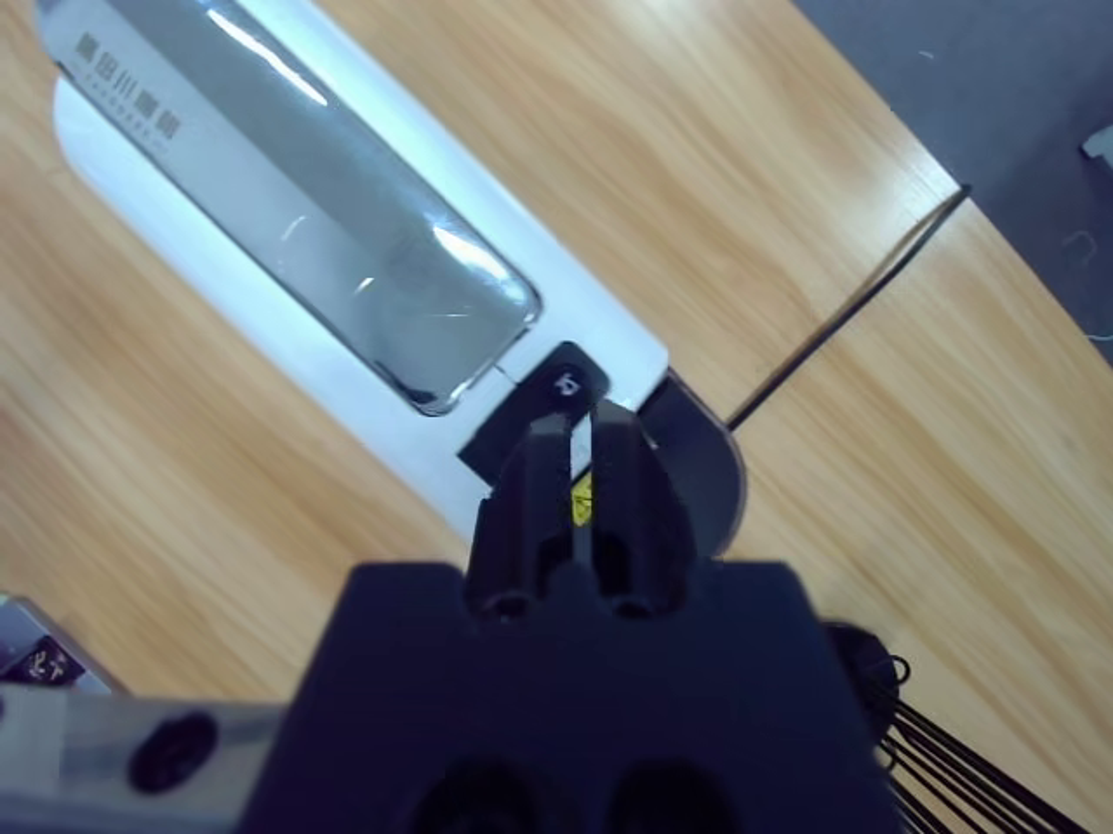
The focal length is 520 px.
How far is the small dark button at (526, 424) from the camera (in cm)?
15.2
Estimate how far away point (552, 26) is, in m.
0.364
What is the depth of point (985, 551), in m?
0.402
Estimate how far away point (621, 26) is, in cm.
36.9
